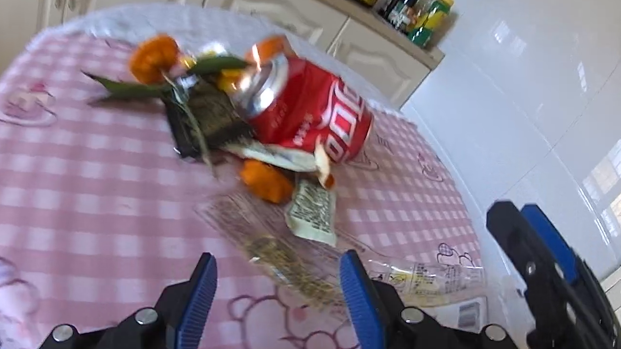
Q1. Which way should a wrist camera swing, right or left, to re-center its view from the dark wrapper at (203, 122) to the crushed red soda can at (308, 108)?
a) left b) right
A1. b

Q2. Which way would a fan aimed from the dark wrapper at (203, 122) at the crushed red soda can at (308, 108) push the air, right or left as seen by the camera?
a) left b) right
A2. b

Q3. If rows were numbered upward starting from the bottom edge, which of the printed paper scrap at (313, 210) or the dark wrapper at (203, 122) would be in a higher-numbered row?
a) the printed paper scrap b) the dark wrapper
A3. b

